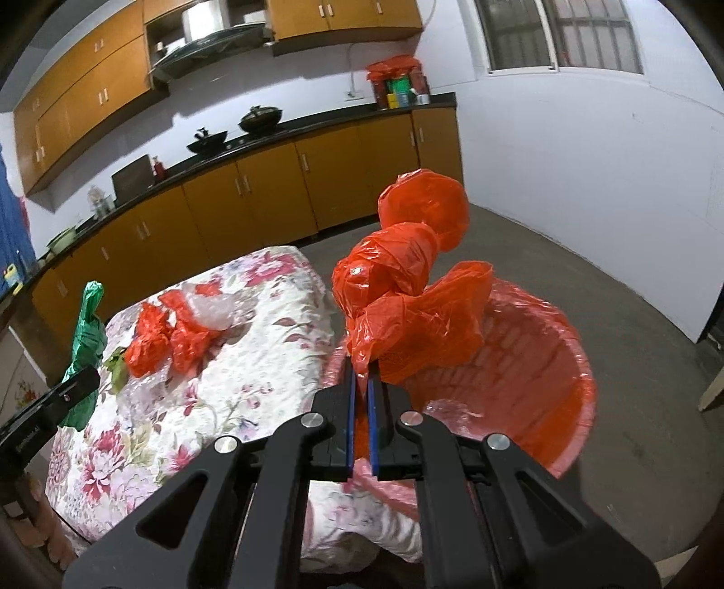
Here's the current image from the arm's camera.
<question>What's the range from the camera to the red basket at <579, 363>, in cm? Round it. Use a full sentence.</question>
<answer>The camera is separated from the red basket at <579, 363> by 21 centimeters.</answer>
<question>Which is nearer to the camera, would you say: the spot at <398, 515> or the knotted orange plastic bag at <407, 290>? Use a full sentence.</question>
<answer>Looking at the spot at <398, 515> and the knotted orange plastic bag at <407, 290>, the camera sits closer to the knotted orange plastic bag at <407, 290>.</answer>
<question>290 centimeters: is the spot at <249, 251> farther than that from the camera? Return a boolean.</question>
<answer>False</answer>
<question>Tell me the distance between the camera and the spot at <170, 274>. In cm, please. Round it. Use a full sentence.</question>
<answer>As far as I can tell, the spot at <170, 274> is 159 centimeters from the camera.</answer>
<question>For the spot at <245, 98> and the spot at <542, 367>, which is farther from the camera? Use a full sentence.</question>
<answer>Depth comparison of the spot at <245, 98> and the spot at <542, 367>: the farther is the spot at <245, 98>.</answer>
